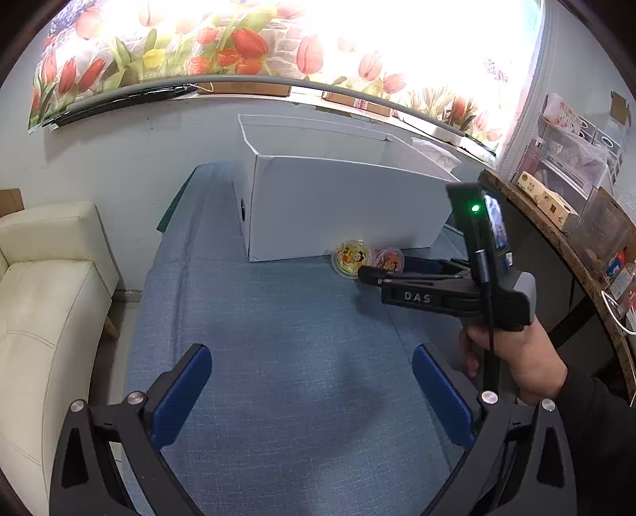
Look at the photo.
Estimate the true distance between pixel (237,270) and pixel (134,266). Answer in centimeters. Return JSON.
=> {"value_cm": 70.0}
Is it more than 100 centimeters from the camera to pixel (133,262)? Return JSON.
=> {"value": false}
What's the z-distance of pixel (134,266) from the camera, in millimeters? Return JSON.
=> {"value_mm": 687}
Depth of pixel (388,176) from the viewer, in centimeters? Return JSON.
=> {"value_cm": 23.4}
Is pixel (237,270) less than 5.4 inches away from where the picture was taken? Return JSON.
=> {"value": false}
